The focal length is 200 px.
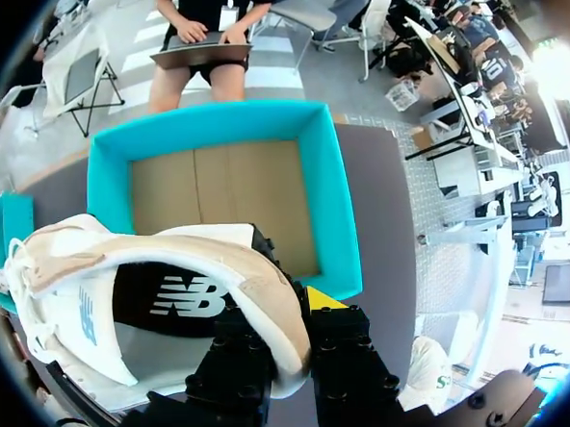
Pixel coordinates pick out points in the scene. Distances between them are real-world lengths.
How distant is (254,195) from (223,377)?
0.341 metres

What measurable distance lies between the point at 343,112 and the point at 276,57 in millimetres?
704

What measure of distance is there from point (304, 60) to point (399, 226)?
5.174 feet

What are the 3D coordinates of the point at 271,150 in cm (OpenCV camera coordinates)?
(-2.8, -12.5, 39.0)

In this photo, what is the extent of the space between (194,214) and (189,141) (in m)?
0.133

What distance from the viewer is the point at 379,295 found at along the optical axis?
447 mm

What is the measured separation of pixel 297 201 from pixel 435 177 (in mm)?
2012

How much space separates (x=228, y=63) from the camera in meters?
0.582

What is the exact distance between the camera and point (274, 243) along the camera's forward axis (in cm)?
38.2

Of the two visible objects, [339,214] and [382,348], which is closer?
[339,214]

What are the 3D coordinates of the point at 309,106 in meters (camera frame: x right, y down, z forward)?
(0.036, -0.163, 0.276)

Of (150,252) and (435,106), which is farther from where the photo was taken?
(435,106)

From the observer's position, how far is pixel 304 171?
39.5 centimetres

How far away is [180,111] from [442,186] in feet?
7.445

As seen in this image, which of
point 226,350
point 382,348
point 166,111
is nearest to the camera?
point 226,350

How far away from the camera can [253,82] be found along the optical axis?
1199mm

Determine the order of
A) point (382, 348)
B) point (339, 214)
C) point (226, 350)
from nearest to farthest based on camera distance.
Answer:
point (226, 350) < point (339, 214) < point (382, 348)

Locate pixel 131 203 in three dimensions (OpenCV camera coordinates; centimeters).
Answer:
(-29.7, -1.9, 30.9)

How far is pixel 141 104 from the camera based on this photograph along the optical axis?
39.21 inches

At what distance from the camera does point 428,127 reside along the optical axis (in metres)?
1.380

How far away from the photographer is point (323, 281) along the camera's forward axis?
0.353 m

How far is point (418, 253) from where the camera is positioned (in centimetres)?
148.2

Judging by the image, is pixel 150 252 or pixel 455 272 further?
pixel 455 272
